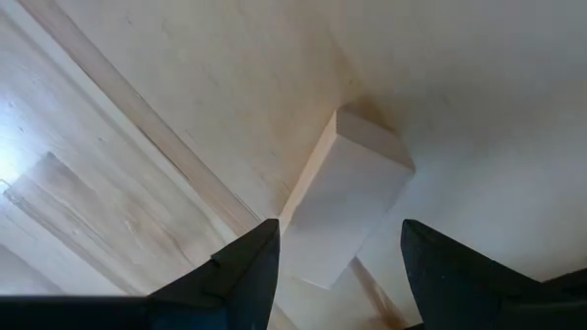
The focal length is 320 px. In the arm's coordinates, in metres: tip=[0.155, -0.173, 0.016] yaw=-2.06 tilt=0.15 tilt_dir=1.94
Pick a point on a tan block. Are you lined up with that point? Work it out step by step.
Tan block: at (344, 213)
Spot straight below the gripper: (347, 218)
Offset right in the image ~ -0.002 m
Offset up in the image ~ 0.002 m
Image right, in the arm's axes = (cos(yaw), sin(yaw)) = (cos(-2.06), sin(-2.06)) = (-0.470, -0.883)
Image up, in the arm's axes = (-sin(yaw), cos(yaw)) = (0.883, -0.470)
Move = offset right * image right + offset up * image up = -0.002 * (-0.470, -0.883) + 0.002 * (0.883, -0.470) = (0.003, 0.001) m
New position = tip + move = (0.155, -0.173) + (0.003, 0.001) = (0.158, -0.172) m
Distance to move = sqrt(0.003**2 + 0.001**2) = 0.003 m
Lined up (within 0.02 m)? 0.003 < 0.02, so yes
